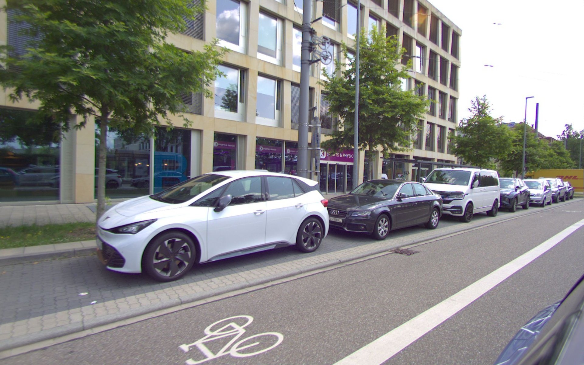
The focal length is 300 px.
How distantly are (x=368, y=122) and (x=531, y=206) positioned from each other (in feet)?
39.4

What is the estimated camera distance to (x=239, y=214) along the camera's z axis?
493 centimetres

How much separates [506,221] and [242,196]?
34.2 feet

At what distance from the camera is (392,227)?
772 centimetres

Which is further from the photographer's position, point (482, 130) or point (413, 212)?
point (482, 130)

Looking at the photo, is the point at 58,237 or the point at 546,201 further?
the point at 546,201

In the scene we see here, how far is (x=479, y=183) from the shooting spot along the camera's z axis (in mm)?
11636

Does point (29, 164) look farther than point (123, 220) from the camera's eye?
Yes

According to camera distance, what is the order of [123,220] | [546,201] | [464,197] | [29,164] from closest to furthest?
[123,220] → [464,197] → [29,164] → [546,201]

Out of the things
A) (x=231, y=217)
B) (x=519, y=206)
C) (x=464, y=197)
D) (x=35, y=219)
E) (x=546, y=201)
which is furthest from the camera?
(x=546, y=201)

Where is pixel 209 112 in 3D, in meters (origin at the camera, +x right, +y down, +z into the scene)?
(-4.15, -3.38, 15.86)

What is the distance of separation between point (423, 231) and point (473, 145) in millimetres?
19180

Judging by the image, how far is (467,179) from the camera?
36.6 feet

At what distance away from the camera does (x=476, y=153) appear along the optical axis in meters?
24.2

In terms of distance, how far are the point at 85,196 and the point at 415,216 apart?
12.6 m

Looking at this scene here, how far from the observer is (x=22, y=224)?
780 cm

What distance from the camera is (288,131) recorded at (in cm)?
1939

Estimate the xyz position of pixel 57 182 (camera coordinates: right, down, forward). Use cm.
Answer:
(-928, 12, 1214)

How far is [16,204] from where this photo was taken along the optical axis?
11365 millimetres

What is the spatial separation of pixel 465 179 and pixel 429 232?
4010 millimetres

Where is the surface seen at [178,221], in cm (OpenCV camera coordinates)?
(-155, 58, 426)

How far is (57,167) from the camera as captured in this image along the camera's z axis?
39.7 ft

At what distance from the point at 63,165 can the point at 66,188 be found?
2.96ft
